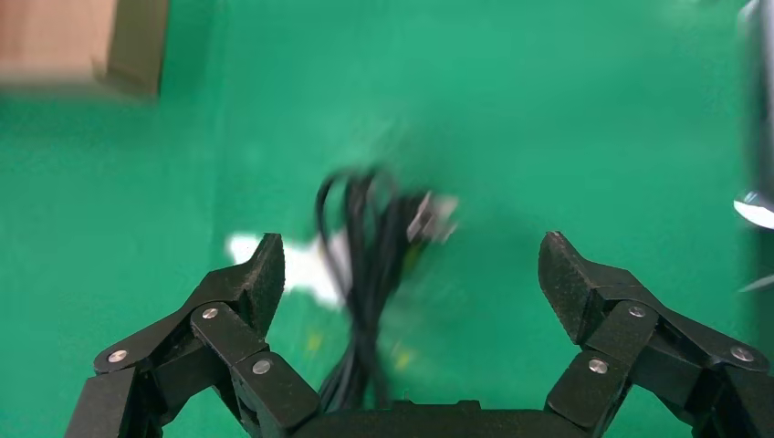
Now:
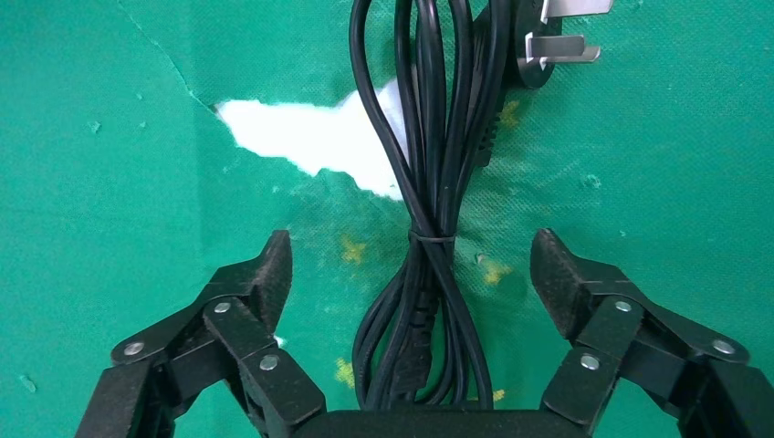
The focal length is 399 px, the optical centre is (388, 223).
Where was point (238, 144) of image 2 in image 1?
hidden
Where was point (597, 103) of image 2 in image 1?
[475, 257]
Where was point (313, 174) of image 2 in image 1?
[299, 292]
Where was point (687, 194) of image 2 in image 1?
[529, 315]
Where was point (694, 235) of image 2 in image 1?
[535, 341]
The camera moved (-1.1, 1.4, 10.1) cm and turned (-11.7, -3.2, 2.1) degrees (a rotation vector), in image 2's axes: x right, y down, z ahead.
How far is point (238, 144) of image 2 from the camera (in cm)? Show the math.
Match in image 1: hidden, so can't triangulate
Depth: about 18.4 cm
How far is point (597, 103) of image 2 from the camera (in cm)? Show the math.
Match in image 1: (475, 257)
Lens distortion: small
With the camera's turn undone = (475, 257) rotated by (11.7, 3.2, -2.1) degrees = (499, 171)
Shift in x = 499 - 597 = -98 px
Pixels from centre = 499 - 388 = 111 px
Depth = (focal length * move right - pixels from centre * move ahead) / shift = (399 * (-1.1) - 111 * 10.1) / (-98) = (-438.9 - 1121.1) / (-98) = -1560 / (-98) = 15.9 cm
